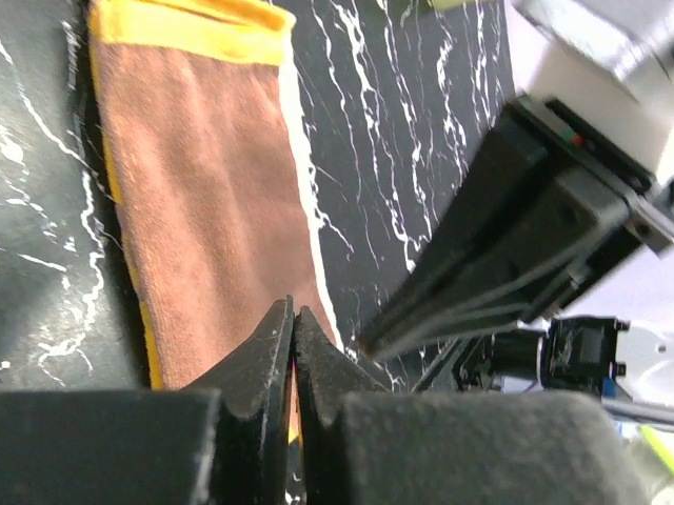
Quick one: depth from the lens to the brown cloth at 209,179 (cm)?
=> 21.8 cm
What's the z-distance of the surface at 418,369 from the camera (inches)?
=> 17.2 in
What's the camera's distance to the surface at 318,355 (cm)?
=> 9.9 cm
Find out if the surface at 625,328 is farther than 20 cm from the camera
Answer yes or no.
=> yes
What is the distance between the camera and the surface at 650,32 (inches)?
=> 4.8 in
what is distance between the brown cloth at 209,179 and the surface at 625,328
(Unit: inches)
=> 17.9 in
